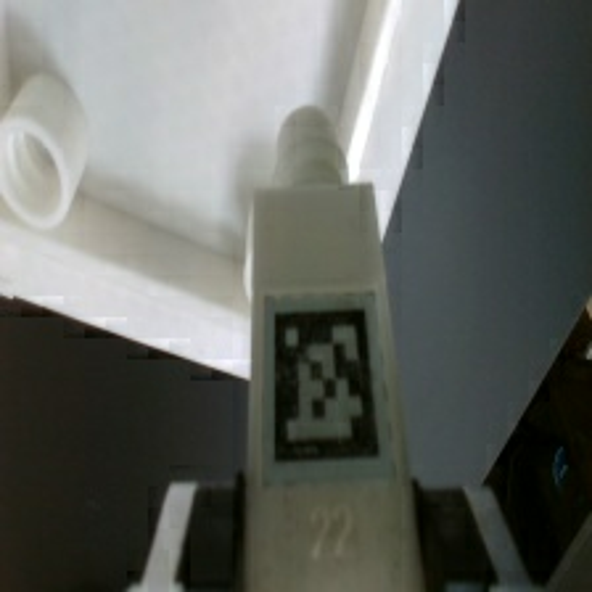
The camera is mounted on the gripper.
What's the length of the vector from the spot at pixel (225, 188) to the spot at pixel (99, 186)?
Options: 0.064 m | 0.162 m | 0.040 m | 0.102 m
0.064 m

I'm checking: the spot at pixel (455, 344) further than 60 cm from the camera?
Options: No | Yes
No

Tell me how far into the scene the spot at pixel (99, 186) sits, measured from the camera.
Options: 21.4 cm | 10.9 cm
21.4 cm

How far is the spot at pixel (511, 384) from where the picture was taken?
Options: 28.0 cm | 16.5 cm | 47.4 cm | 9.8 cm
28.0 cm

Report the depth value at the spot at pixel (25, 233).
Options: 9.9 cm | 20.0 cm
20.0 cm

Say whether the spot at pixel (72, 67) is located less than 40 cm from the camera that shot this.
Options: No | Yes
Yes

